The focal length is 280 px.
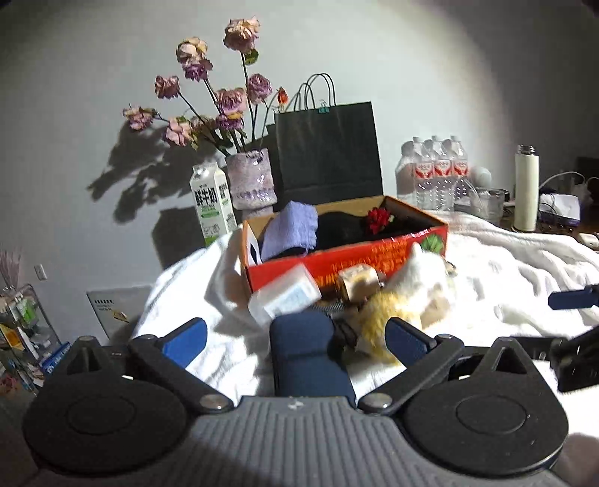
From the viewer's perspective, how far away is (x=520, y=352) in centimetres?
7.0

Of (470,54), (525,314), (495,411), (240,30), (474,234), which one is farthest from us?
(470,54)

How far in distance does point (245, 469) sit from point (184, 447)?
0.013m

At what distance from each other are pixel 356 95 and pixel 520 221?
21.57 inches

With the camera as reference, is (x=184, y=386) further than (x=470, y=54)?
No

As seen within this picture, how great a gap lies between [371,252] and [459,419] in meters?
0.354

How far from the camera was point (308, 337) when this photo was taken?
0.276m

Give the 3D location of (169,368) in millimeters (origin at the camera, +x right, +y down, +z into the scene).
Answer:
(-38, 35, 72)

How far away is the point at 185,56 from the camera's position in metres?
0.471

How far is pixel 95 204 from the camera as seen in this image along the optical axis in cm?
85.4

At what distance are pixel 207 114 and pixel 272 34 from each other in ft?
1.006

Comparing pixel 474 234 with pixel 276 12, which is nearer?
pixel 474 234

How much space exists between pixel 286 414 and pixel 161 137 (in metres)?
0.915

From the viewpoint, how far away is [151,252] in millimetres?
912

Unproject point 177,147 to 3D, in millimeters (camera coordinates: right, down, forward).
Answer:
(-372, -319, 772)

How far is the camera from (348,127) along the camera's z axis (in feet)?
2.068

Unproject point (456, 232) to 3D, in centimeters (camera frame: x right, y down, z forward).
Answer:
(32.7, -3.7, 50.7)

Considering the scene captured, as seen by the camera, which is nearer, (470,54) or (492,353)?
(492,353)

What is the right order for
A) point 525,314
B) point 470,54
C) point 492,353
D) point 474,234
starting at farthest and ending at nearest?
point 470,54 > point 474,234 > point 525,314 > point 492,353

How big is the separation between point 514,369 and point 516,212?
0.671m

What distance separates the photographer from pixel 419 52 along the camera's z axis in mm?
611

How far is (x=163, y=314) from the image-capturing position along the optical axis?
39.4cm

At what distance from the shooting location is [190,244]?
890 millimetres
